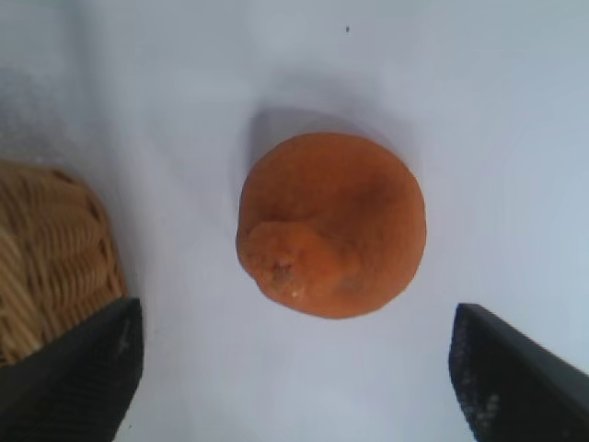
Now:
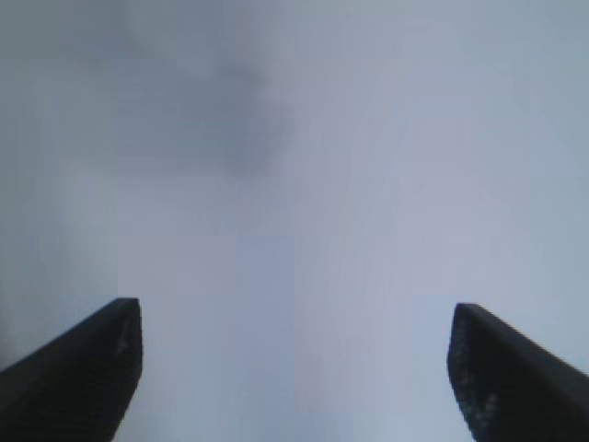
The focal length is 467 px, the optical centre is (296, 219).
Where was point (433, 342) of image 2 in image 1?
out of view
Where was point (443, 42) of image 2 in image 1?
out of view
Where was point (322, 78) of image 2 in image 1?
out of view
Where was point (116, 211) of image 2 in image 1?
out of view
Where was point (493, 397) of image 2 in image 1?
on the gripper
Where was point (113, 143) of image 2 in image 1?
out of view
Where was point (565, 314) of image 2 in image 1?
out of view
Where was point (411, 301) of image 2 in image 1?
out of view
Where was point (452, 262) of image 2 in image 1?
out of view
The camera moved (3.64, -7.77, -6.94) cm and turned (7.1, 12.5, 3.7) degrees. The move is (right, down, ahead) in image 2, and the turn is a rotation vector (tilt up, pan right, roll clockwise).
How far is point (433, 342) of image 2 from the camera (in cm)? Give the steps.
In image 1: out of view, so can't triangulate
Depth ~ 28.5 cm
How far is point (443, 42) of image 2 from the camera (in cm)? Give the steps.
In image 1: out of view, so can't triangulate
Depth ~ 25.5 cm
